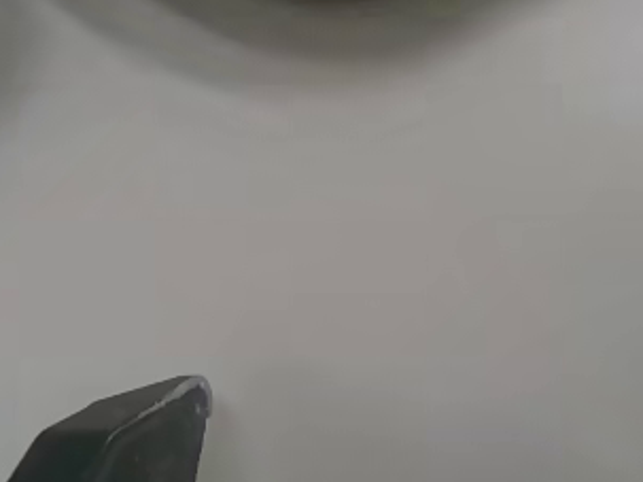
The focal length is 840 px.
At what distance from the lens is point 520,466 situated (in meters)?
0.113

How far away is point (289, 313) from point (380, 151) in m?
0.039

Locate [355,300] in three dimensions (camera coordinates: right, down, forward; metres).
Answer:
(0.005, 0.009, 0.130)

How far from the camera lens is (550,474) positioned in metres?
0.112

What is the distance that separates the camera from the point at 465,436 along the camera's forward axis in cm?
11.5

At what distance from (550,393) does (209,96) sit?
0.256 ft

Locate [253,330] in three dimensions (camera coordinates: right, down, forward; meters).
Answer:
(-0.010, 0.013, 0.124)

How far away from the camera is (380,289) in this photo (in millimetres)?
131

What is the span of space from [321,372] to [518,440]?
3.0 centimetres

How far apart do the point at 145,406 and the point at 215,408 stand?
0.101 feet

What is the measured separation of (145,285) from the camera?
5.03 inches

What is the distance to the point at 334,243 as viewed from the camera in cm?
13.6

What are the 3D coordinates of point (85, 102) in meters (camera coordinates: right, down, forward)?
(-0.039, -0.023, 0.148)

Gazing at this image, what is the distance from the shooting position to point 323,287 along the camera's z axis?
0.130m

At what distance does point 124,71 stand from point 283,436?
7.4cm

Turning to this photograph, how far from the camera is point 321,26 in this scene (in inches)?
6.68

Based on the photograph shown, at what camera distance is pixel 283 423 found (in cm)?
11.4

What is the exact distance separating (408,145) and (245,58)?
0.113 feet
